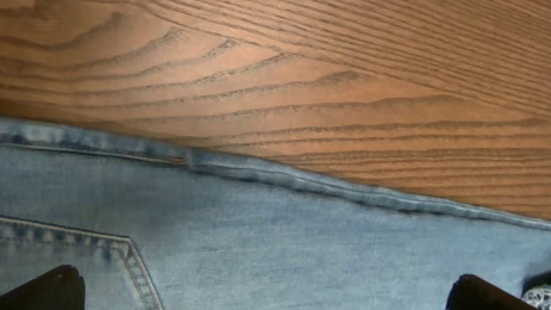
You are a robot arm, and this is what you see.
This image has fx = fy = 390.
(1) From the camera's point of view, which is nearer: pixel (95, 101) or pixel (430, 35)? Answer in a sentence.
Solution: Comparing pixel (95, 101) and pixel (430, 35), the smaller distance from the camera belongs to pixel (95, 101).
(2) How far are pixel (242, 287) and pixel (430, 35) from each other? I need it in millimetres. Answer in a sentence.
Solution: The estimated distance from pixel (430, 35) to pixel (242, 287) is 215 mm.
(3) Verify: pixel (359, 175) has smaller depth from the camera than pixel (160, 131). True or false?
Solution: false
